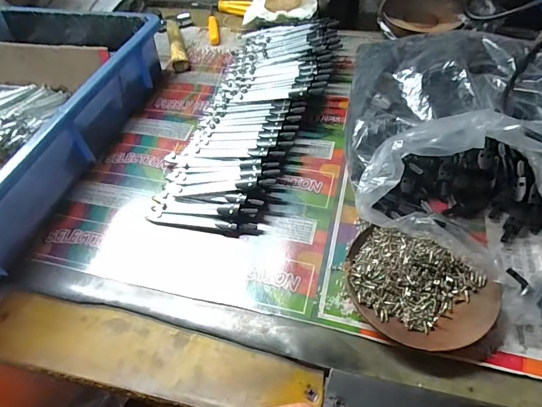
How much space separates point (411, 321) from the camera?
274 mm

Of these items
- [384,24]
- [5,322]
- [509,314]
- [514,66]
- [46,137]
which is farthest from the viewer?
[384,24]

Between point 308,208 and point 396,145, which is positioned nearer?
point 396,145

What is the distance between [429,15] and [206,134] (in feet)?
1.311

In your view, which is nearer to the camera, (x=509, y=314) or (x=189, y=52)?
(x=509, y=314)

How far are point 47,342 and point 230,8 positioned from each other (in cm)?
56.9

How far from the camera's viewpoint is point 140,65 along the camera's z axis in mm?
458

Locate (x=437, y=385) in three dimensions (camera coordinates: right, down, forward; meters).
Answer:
(0.119, 0.130, 0.255)

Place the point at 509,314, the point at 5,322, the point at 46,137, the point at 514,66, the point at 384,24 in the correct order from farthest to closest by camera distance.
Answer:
the point at 384,24 → the point at 514,66 → the point at 46,137 → the point at 5,322 → the point at 509,314

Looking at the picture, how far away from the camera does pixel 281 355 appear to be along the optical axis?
274mm

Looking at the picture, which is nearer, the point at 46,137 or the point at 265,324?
the point at 265,324

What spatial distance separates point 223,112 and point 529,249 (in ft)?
1.135

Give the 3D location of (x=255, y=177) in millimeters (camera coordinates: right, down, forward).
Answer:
(-15, -25, 350)

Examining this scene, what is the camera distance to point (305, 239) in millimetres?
341

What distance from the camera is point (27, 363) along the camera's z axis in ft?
0.924

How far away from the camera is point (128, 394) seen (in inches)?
10.65

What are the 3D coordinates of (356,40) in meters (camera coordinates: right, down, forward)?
(0.130, -0.249, 0.548)

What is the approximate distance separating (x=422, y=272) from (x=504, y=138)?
0.138 m

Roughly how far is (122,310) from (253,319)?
0.379 ft

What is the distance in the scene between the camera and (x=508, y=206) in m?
0.339

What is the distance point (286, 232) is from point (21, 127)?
1.048 ft

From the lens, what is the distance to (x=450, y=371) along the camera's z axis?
0.858 ft

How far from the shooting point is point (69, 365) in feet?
0.929
